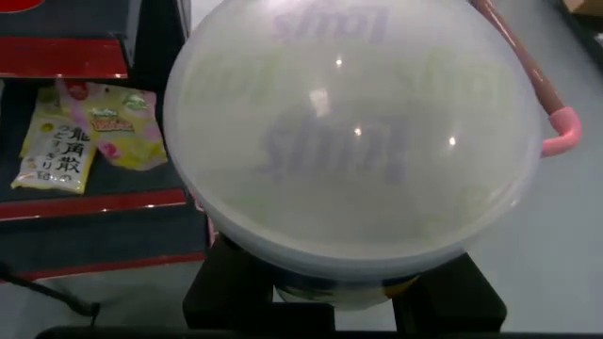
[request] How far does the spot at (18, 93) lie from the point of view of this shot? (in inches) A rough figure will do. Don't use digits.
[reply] Twenty-eight inches
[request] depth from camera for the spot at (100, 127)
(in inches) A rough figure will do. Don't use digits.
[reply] Twenty-three inches
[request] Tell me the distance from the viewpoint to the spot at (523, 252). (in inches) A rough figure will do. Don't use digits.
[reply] Fifty-four inches
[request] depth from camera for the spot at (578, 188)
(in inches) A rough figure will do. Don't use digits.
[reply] Sixty-three inches
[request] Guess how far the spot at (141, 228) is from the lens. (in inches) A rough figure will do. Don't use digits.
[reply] Forty inches
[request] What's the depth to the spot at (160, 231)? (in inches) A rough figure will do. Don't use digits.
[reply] Forty inches
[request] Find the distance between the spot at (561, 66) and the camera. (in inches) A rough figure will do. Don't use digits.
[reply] Eighty inches
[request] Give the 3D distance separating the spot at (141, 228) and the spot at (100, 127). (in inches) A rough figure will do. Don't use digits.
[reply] Twenty-one inches
